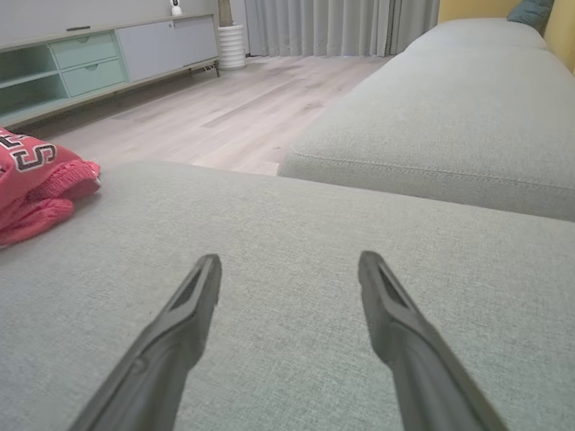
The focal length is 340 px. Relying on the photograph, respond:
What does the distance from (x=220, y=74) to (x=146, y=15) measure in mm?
737

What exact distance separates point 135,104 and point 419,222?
2646 mm

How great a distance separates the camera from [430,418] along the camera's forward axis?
60 mm

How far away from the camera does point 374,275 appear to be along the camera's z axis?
3.69 inches

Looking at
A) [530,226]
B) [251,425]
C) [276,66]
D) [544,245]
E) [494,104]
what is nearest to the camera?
[251,425]

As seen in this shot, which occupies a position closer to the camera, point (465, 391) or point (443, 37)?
point (465, 391)

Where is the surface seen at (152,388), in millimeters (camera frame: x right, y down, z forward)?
(-26, 34, 65)

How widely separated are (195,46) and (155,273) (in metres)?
2.978

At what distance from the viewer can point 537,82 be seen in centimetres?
77.2

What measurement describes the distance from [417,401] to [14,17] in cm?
276.7

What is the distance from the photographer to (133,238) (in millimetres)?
323

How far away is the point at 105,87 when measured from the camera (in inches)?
86.21

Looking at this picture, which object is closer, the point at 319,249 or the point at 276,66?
the point at 319,249

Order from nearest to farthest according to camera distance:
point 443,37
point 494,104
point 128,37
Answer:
1. point 494,104
2. point 443,37
3. point 128,37

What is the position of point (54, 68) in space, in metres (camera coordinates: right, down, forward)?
(-1.303, -0.820, 1.915)

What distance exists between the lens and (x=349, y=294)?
9.20 inches

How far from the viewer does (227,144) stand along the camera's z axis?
5.360ft

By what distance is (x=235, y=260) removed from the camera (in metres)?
0.278

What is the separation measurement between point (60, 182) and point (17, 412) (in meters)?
0.253

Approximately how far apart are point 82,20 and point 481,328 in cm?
294.8

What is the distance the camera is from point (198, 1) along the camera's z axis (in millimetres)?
3205

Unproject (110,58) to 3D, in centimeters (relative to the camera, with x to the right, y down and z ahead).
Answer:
(-111.9, -99.3, 219.1)

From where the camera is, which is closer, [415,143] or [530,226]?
[530,226]
